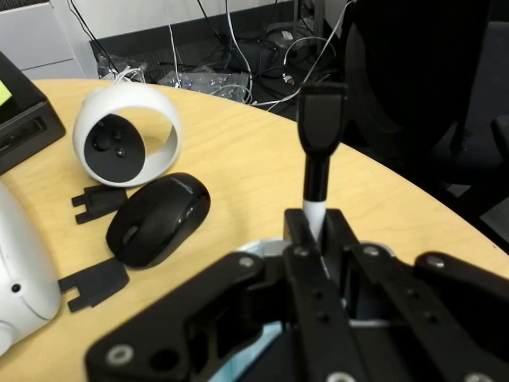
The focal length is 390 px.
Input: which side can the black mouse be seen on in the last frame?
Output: left
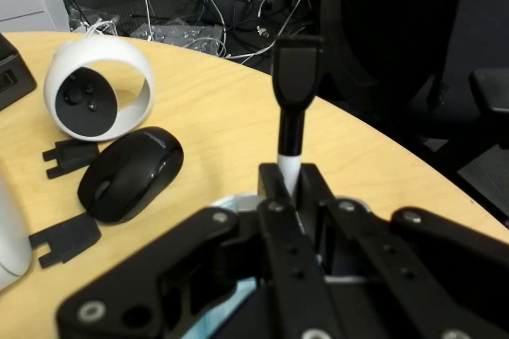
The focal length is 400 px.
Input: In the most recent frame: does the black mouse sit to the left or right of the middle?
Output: left
